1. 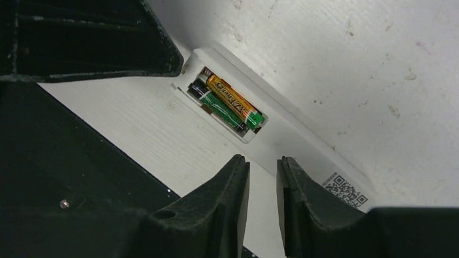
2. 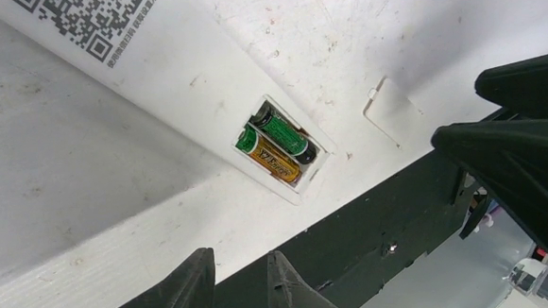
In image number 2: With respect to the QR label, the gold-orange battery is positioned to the right in the frame.
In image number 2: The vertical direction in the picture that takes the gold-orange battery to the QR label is up.
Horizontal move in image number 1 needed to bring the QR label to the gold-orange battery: left.
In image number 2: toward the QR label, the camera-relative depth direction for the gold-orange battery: closer
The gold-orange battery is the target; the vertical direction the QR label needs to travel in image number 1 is up.
